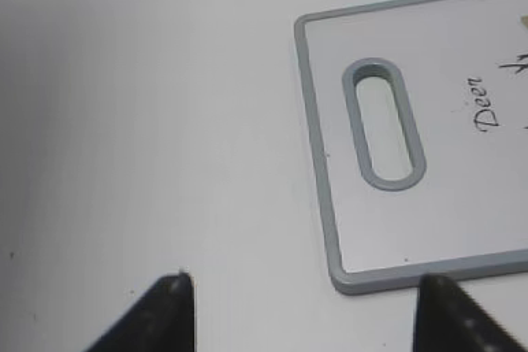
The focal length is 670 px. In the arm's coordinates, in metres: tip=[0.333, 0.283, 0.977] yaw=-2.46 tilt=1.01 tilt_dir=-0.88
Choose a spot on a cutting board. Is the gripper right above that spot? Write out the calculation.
Cutting board: at (525, 174)
Going straight down, the gripper lands: below the image
Error right in the image ≈ 0.131 m
Error up in the image ≈ 0.180 m
Image right, in the arm's axes = (cos(yaw), sin(yaw)) = (cos(-2.46), sin(-2.46)) = (-0.777, -0.630)
Image up, in the arm's axes = (-sin(yaw), cos(yaw)) = (0.630, -0.777)
Move = error right × image right + error up × image up = 0.131 × (-0.777, -0.630) + 0.180 × (0.630, -0.777) = (0.012, -0.222) m
Target = tip + move = (0.333, 0.283) + (0.012, -0.222) = (0.345, 0.061) m
Length of the move = √(0.012² + (-0.222)²) = 0.222 m
Lined up (within 0.02 m)? 0.222 ≥ 0.02, so no
